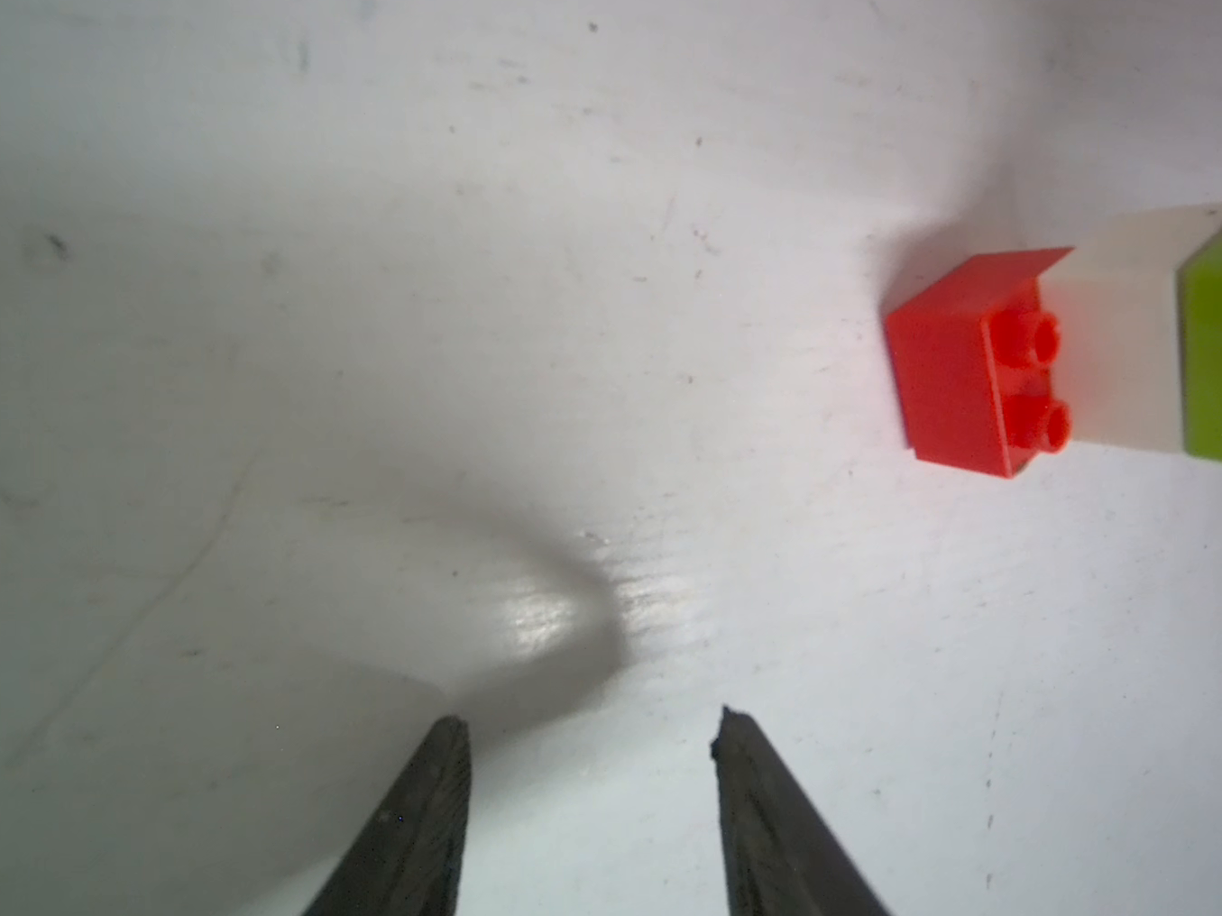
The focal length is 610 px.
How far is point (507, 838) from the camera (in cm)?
10.2
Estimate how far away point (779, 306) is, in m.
0.107
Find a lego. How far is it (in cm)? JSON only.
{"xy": [977, 338], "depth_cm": 10.3}
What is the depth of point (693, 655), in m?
0.112
